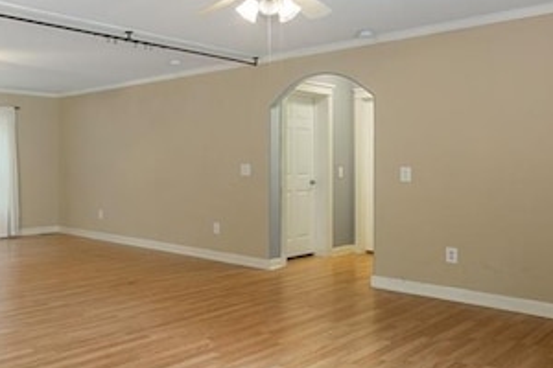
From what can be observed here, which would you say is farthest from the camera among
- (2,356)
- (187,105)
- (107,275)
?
(187,105)

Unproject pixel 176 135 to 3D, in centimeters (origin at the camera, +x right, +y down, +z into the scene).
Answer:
(-140, -67, 731)

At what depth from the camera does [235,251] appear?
676cm

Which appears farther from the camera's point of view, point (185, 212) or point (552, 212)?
point (185, 212)

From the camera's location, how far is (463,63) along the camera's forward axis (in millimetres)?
5212

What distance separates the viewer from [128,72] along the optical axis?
6996 millimetres

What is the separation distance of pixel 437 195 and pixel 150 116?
160 inches

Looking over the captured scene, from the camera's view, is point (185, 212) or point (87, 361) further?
point (185, 212)

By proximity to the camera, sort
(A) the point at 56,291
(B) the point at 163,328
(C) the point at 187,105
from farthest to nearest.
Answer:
(C) the point at 187,105 > (A) the point at 56,291 > (B) the point at 163,328

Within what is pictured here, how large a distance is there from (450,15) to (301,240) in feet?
11.4

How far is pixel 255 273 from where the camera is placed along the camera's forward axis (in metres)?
6.23

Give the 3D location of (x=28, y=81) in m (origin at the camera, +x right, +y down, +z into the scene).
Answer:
(-3.65, -1.53, 7.43)

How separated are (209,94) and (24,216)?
4.03m

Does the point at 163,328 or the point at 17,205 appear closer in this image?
the point at 163,328

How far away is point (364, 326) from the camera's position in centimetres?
432

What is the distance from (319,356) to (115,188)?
212 inches

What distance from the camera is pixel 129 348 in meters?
3.46

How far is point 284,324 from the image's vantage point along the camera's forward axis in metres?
4.25

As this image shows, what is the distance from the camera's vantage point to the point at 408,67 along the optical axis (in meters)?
5.50

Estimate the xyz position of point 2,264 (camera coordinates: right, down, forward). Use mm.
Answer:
(-3329, 983, 6038)

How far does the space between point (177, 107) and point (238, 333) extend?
4094mm

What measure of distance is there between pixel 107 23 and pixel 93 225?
15.5 ft

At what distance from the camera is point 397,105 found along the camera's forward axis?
5.58 meters
